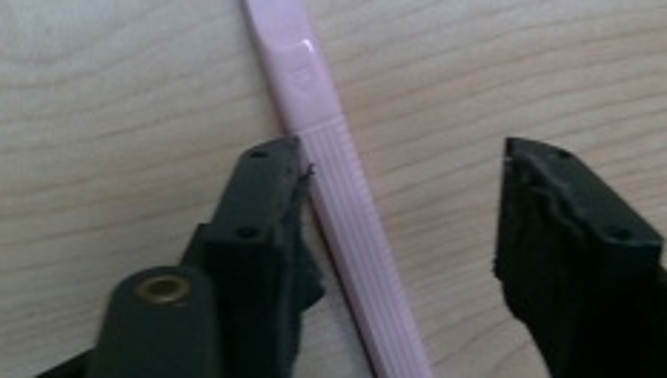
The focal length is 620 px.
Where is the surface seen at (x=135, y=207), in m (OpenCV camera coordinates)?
(-0.040, 0.004, 0.128)

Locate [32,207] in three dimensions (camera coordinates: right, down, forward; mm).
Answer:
(-60, 4, 124)

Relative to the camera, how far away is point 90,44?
0.12 meters

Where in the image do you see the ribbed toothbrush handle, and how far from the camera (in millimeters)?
(342, 193), 134 millimeters

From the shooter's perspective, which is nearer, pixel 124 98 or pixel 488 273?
pixel 124 98

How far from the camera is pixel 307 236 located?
0.14 metres

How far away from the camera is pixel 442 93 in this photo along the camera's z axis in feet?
0.46

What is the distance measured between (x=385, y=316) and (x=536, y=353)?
0.04m

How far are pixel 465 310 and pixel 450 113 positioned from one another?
4.7 cm

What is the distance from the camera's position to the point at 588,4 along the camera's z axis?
14.4 cm

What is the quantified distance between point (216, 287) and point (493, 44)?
3.69 inches

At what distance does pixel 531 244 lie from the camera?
0.09m

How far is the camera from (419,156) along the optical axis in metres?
0.14

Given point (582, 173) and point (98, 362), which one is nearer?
point (98, 362)

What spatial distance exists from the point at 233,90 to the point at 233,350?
2.59 inches

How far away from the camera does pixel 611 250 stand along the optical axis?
0.07 m

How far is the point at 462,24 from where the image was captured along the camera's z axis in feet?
0.45

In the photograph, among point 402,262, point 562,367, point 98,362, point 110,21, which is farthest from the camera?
point 402,262
